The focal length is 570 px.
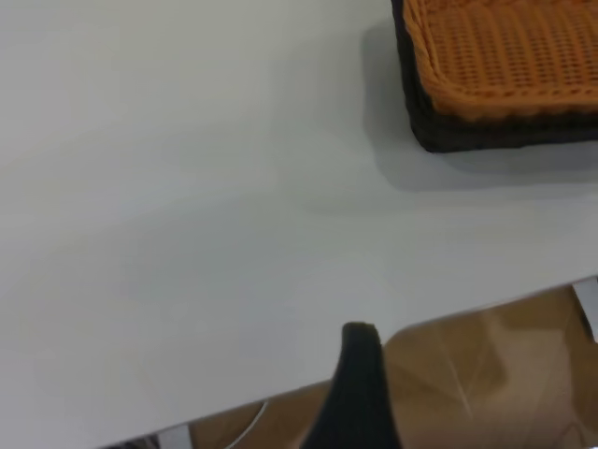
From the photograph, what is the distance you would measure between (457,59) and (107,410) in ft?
1.39

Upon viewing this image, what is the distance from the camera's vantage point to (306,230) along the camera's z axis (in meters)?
0.52

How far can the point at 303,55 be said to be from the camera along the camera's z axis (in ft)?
1.94

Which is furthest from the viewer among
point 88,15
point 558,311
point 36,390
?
point 558,311

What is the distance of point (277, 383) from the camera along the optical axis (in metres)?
0.47

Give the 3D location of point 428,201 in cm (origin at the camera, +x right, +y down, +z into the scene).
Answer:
(11.5, -2.8, 53.8)

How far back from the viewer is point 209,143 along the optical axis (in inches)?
21.69

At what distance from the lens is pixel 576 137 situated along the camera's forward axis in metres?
0.49

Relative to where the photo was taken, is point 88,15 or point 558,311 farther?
point 558,311

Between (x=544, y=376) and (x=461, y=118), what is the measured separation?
1.00 m

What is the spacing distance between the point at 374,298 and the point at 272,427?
0.74m

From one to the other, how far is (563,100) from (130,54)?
16.06 inches

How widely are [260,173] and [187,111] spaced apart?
9.8cm

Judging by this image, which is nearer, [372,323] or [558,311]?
[372,323]

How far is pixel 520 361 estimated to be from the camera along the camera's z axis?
1286mm

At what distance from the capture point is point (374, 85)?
582 mm

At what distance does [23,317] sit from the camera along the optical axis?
0.48 meters

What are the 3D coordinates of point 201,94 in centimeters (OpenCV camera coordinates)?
(-10.3, -13.6, 57.0)

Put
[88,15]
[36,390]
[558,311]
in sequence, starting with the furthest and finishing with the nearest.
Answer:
[558,311] → [88,15] → [36,390]

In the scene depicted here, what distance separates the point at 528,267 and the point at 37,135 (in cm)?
47.0

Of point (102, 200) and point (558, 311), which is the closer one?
point (102, 200)

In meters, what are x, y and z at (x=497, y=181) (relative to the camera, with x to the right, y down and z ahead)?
(0.183, -0.048, 0.548)

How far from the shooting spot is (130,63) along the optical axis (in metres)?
0.58
